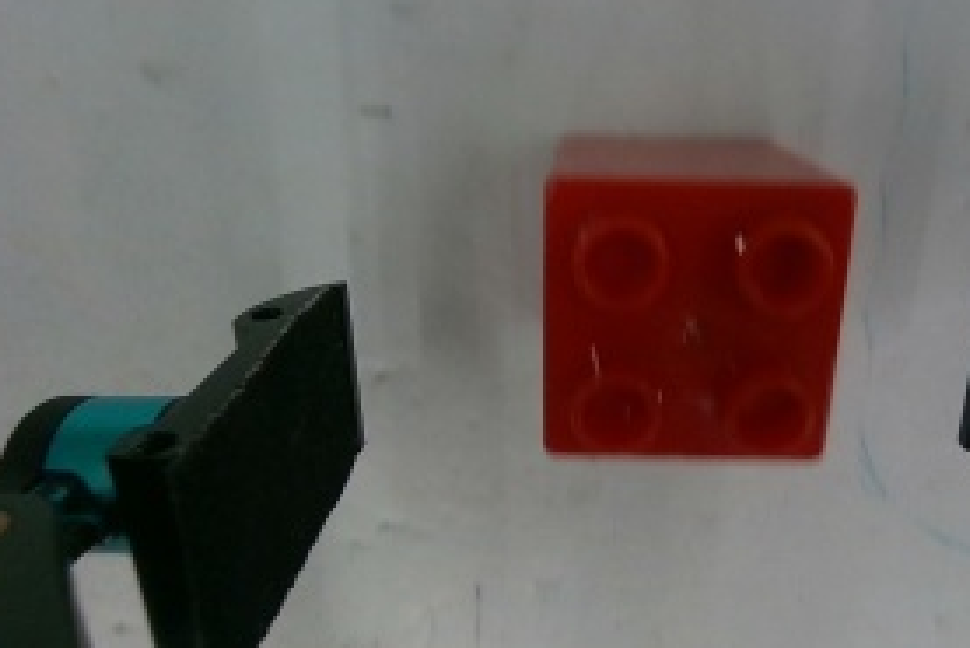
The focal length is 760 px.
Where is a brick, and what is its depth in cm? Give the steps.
Location: (698, 299)
Edge pixels: (545, 295), (843, 302)
Size in pixels = √((843 − 545)² + (302 − 295)²) = 298 px
True size ≈ 2.9 cm
Distance = focal length × true size ÷ size in pixels = 760 × 2.9 ÷ 298 = 7.4 cm
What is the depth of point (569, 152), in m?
0.10
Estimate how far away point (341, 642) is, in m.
0.14
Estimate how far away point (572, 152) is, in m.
0.11
